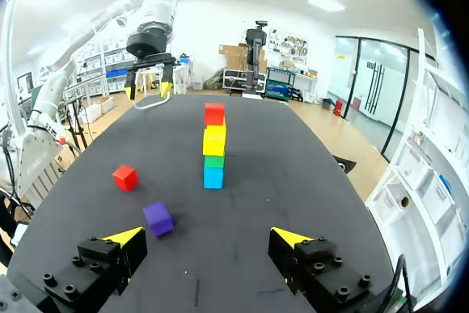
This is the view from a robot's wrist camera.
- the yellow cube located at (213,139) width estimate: 2.9 centimeters
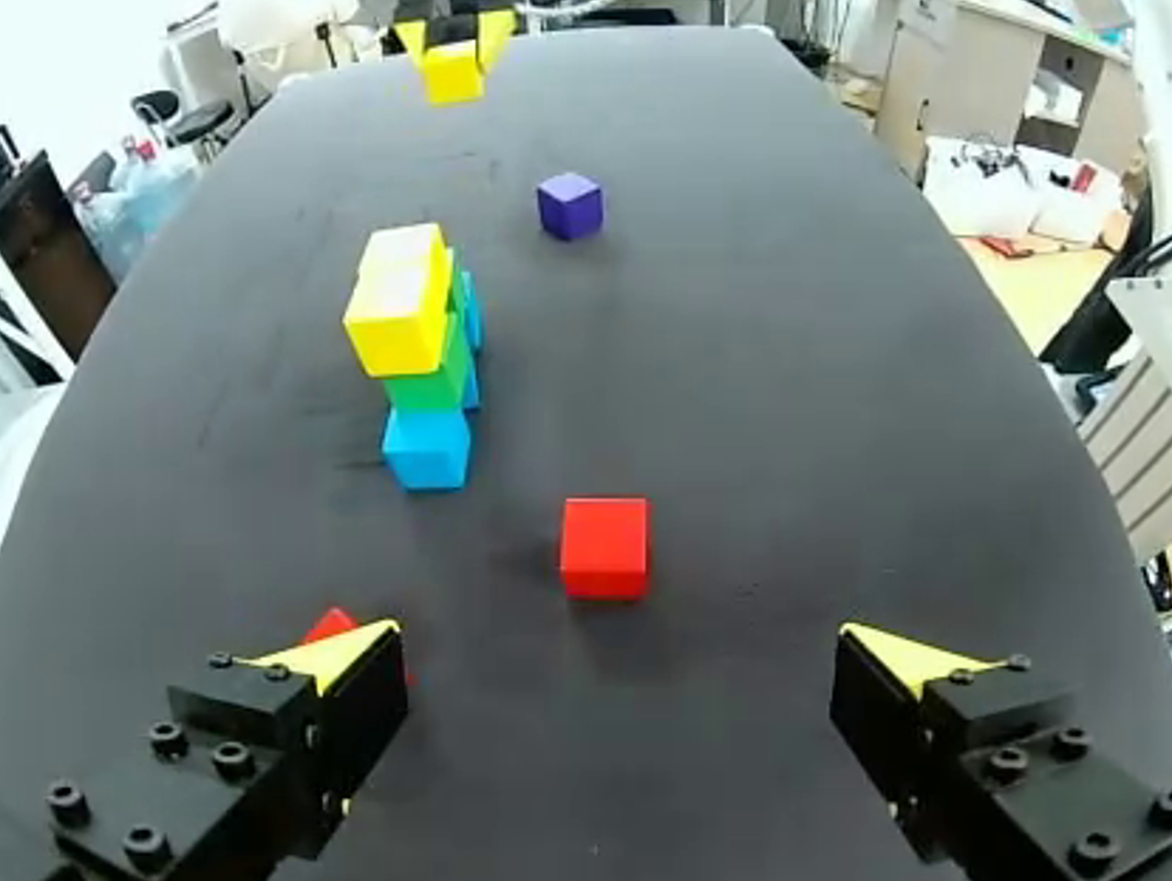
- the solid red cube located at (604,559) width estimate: 3.1 centimeters
